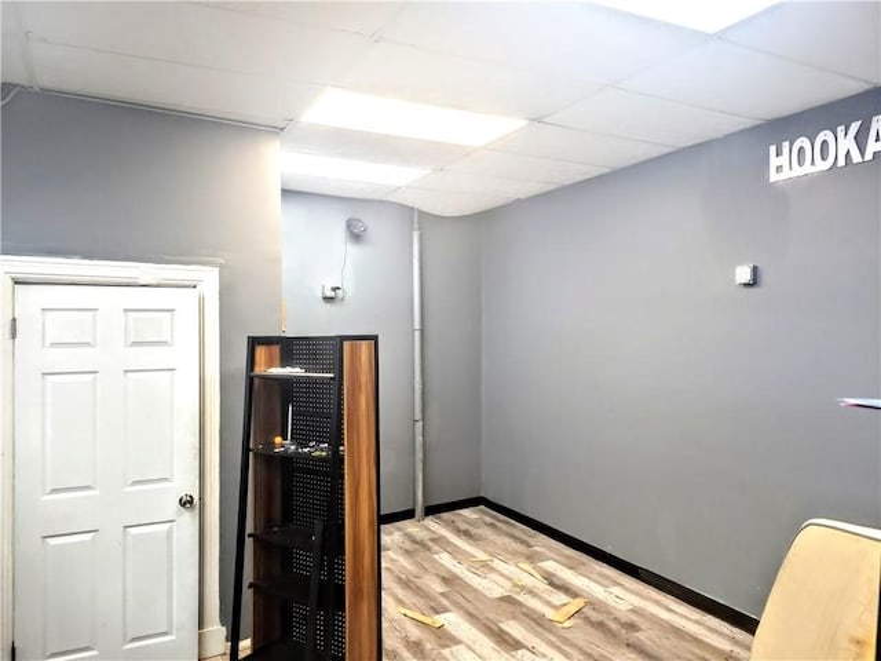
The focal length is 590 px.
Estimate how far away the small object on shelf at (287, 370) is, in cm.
289.1
